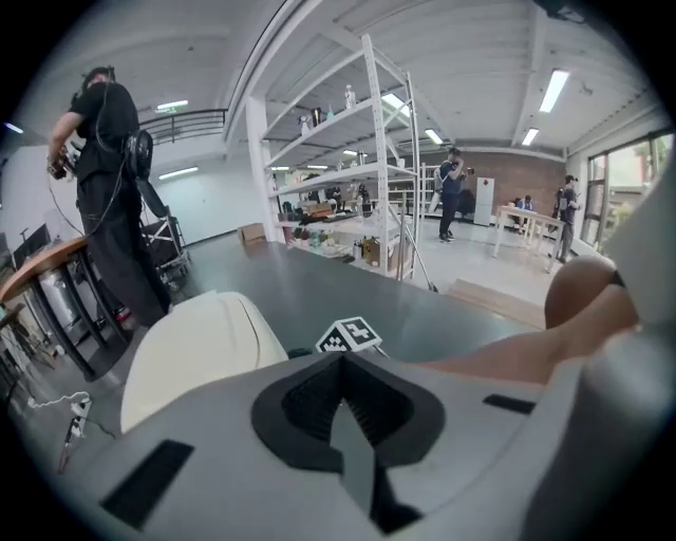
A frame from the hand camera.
- Which is nearer to us in this shot, the surface at (x=453, y=315) or the surface at (x=255, y=239)? Reply in plain English.
- Looking at the surface at (x=453, y=315) and the surface at (x=255, y=239), the camera sits closer to the surface at (x=453, y=315).
- What's the straight distance from the surface at (x=453, y=315) over to the surface at (x=237, y=202)? Reply in plain English.
- Between the surface at (x=453, y=315) and the surface at (x=237, y=202), the distance is 6.13 m.
- what is distance between the surface at (x=255, y=239) and the surface at (x=331, y=147)
Reply in plain English.
- In the real scene, the surface at (x=255, y=239) and the surface at (x=331, y=147) are separated by 1.82 m, point to point.
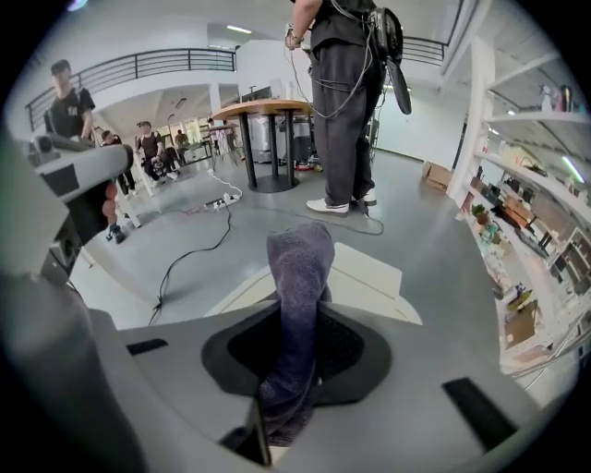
- Which is nearer to us in this shot, the surface at (x=276, y=187) or the surface at (x=179, y=174)? Reply in plain English.
- Looking at the surface at (x=276, y=187) and the surface at (x=179, y=174), the camera sits closer to the surface at (x=276, y=187).
- What's the straight distance from the surface at (x=186, y=272) over to the surface at (x=218, y=296)? Reply in plain English.
- Between the surface at (x=186, y=272) and the surface at (x=218, y=296), the distance is 0.26 m.
- what is distance between the surface at (x=263, y=248) and the surface at (x=422, y=224)
Reply in plain English.
- In the real scene, the surface at (x=263, y=248) and the surface at (x=422, y=224) are separated by 1.19 m, point to point.
